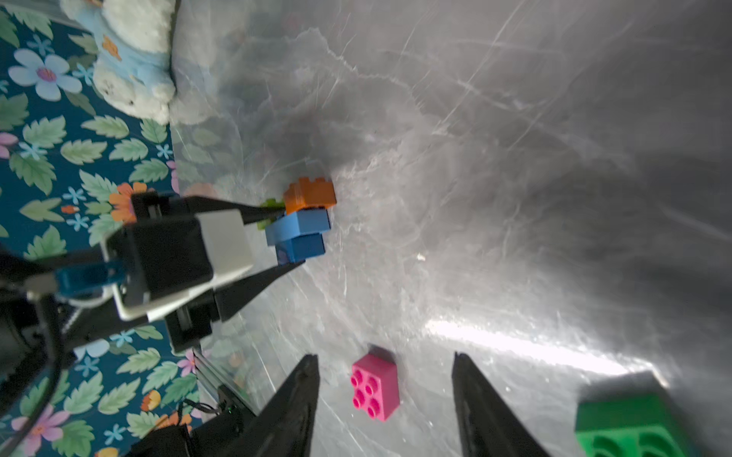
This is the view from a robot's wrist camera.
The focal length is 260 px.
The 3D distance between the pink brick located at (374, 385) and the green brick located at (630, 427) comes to 0.14 m.
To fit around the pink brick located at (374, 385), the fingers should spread 0.04 m.
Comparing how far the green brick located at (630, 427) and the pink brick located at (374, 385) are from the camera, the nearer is the green brick.
